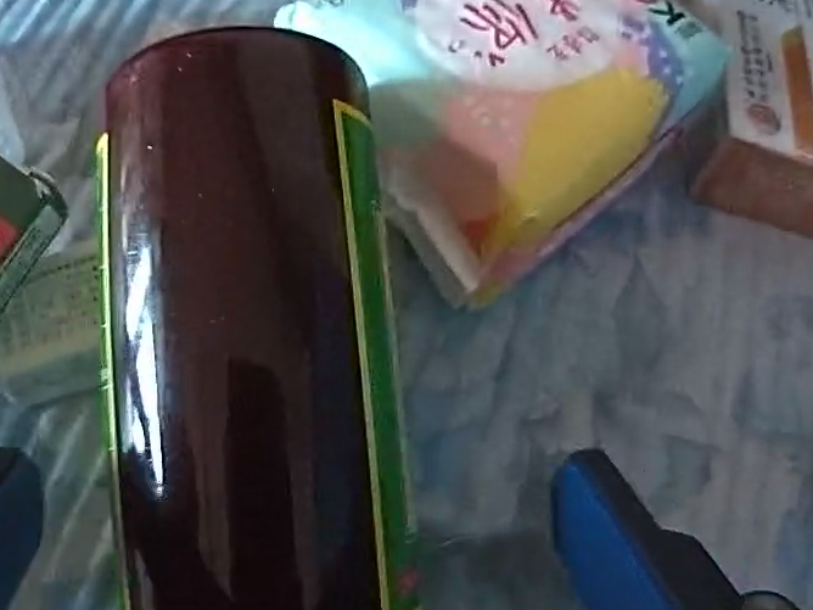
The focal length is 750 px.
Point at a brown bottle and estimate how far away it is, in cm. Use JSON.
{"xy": [268, 609], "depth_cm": 9.6}
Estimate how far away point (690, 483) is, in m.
0.14
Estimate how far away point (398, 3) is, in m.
0.15
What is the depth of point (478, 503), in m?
0.14
